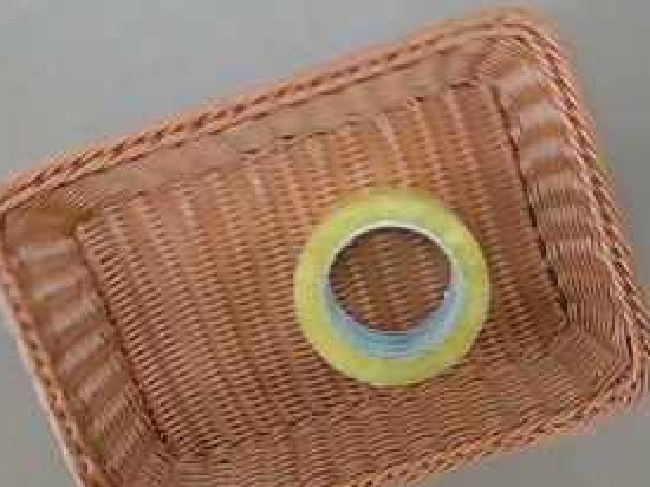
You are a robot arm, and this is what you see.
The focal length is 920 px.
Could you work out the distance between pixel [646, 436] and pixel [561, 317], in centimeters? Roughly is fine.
The 3D distance between pixel [646, 436] and pixel [561, 317] comes to 10 cm.
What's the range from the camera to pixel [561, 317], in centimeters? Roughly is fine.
The range from the camera to pixel [561, 317] is 57 cm.
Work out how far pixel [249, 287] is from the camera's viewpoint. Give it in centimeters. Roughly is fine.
The camera is separated from pixel [249, 287] by 57 cm.
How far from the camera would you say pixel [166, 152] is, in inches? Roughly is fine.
From where the picture was taken, pixel [166, 152] is about 20 in away.
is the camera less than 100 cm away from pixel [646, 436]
Yep
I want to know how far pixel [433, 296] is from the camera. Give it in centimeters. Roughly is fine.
From the viewpoint of this photo, pixel [433, 296] is 57 cm away.
